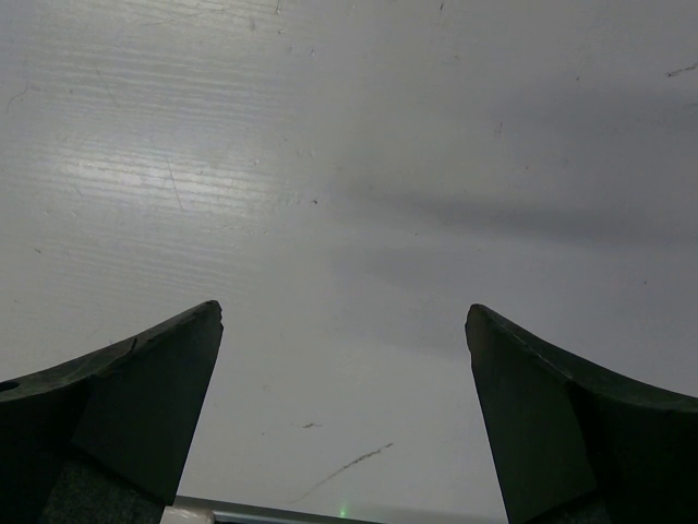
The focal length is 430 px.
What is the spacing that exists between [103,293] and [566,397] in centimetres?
25.7

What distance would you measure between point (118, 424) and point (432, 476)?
0.267 m

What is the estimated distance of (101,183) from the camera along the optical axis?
8.78 inches

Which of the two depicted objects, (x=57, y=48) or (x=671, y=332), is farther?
(x=671, y=332)

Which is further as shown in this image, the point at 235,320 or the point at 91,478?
the point at 235,320

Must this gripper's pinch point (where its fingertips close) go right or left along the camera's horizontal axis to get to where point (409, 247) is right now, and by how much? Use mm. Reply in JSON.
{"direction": "right", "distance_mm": 33}

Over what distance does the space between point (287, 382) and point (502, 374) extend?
18.8 cm

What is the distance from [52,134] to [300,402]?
0.673 ft

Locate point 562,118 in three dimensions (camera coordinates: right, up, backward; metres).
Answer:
(0.095, 0.066, -0.198)

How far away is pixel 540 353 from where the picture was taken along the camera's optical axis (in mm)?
98

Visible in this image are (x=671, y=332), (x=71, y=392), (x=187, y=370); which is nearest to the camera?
(x=71, y=392)

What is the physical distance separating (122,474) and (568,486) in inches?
3.49

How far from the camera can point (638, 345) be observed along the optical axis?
24.7cm

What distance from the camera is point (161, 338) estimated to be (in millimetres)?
108

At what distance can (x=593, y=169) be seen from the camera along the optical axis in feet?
0.680

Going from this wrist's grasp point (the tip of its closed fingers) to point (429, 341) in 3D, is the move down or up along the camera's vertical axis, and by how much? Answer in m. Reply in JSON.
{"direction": "down", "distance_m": 0.030}

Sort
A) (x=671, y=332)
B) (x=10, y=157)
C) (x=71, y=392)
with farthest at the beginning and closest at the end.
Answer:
(x=671, y=332) > (x=10, y=157) > (x=71, y=392)

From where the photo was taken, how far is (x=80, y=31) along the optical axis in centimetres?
19.3

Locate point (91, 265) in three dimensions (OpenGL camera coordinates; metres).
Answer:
(-0.153, -0.003, -0.244)

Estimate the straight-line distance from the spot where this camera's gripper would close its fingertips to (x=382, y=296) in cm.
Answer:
9.6

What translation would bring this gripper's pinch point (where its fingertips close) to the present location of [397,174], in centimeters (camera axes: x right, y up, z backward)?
(2.5, 6.1, -6.4)

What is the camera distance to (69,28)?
19.3 cm

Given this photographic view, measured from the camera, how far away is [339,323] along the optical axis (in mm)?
252

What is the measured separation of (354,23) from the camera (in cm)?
18.6

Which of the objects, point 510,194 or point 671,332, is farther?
point 671,332

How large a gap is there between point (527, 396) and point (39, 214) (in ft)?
0.847

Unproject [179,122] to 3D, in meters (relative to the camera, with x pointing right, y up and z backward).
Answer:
(-0.087, 0.067, -0.208)
